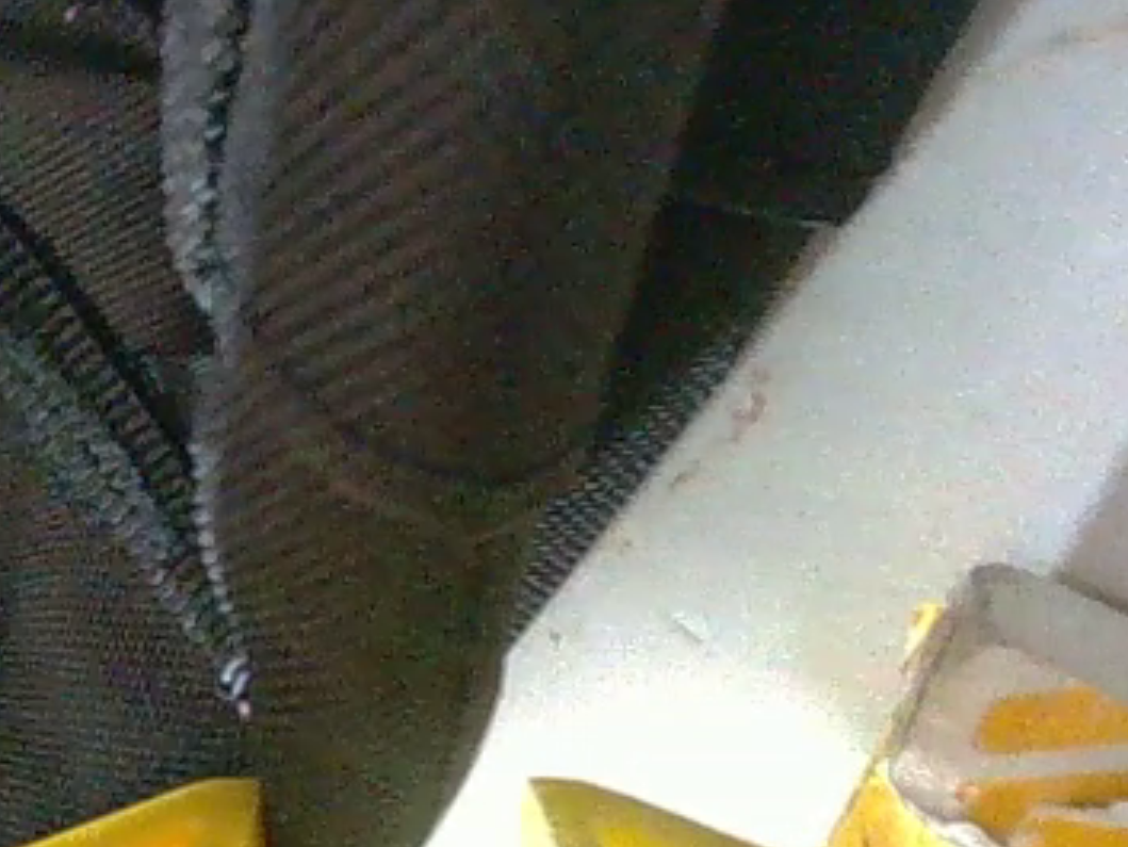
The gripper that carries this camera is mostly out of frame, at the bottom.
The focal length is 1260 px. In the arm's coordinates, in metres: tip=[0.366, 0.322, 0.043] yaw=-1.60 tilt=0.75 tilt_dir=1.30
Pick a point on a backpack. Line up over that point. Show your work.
Backpack: pixel (426, 107)
Spot straight below the gripper: (417, 834)
Offset right in the image ≈ 0.007 m
Offset up in the image ≈ 0.054 m
Image right, in the arm's axes = (cos(yaw), sin(yaw)) = (cos(-1.60), sin(-1.60)) = (-0.029, -1.000)
Image up, in the arm's axes = (-sin(yaw), cos(yaw)) = (1.000, -0.029)
Move = offset right × image right + offset up × image up = 0.007 × (-0.029, -1.000) + 0.054 × (1.000, -0.029) = (0.054, -0.009) m
Target = tip + move = (0.366, 0.322) + (0.054, -0.009) = (0.420, 0.313) m
Length of the move = √(0.054² + (-0.009)²) = 0.055 m
Already lined up (within 0.02 m)? 0.055 ≥ 0.02, so no
